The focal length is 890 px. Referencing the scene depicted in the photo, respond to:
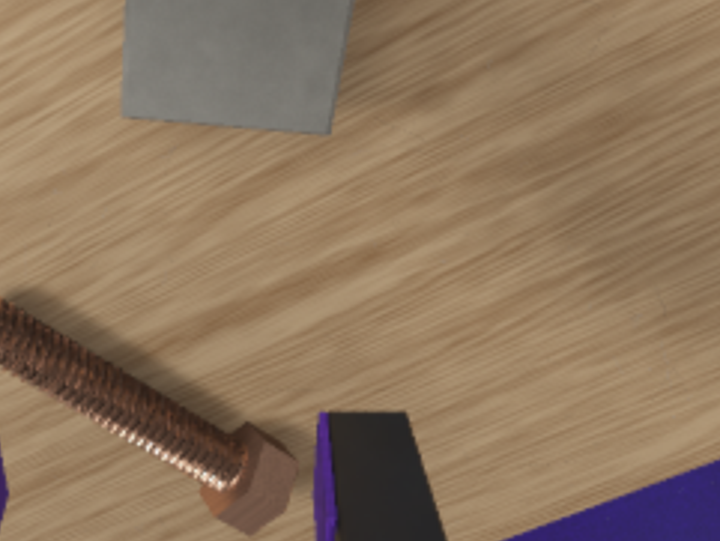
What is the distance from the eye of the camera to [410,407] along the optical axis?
343 millimetres

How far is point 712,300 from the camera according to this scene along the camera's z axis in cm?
32.6

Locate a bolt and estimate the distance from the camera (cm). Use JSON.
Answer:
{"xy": [138, 413], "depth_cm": 29.8}

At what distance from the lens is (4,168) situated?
0.848 ft

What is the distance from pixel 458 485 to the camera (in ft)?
1.227

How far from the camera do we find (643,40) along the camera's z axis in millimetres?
259

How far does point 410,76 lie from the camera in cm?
25.7
